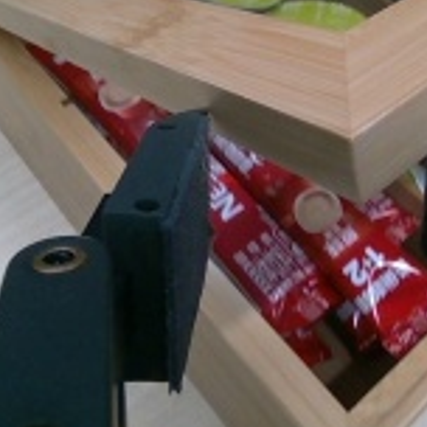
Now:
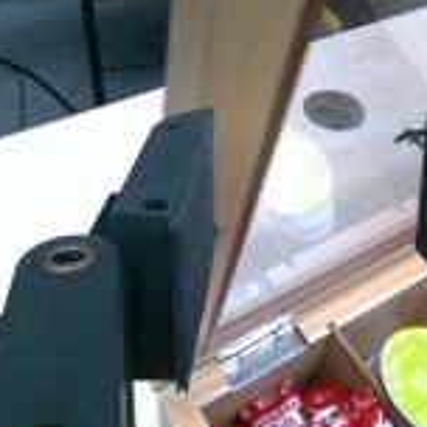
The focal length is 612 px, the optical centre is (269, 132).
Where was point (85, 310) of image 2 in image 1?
on the gripper
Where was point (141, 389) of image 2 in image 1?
out of view
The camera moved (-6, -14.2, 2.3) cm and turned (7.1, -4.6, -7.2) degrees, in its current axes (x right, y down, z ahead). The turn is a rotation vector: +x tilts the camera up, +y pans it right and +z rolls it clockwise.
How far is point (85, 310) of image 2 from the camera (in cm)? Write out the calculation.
In image 1: it moves with the camera, so can't triangulate
Estimated depth ≈ 6.1 cm
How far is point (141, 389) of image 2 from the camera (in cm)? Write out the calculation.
In image 1: out of view, so can't triangulate
Estimated depth ≈ 31.7 cm
